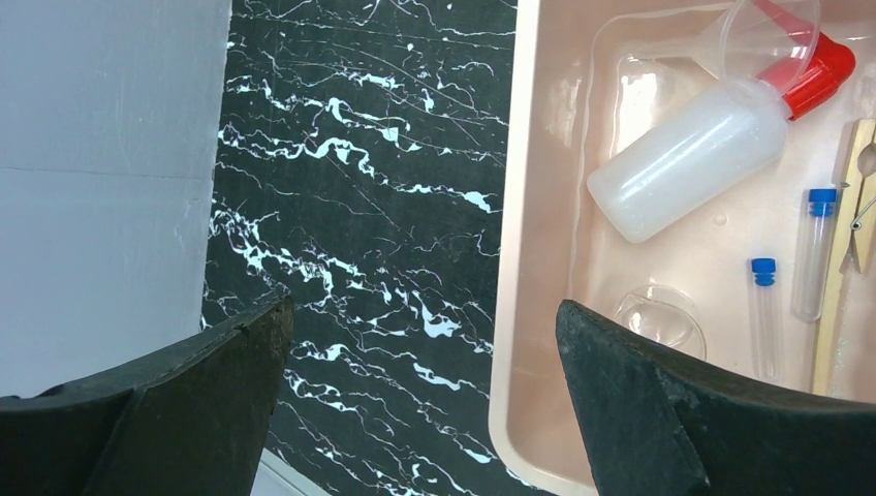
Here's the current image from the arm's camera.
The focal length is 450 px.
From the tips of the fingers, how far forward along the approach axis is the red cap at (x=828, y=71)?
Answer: 14.6cm.
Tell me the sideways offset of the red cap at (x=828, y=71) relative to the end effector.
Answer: Right 21.8cm.
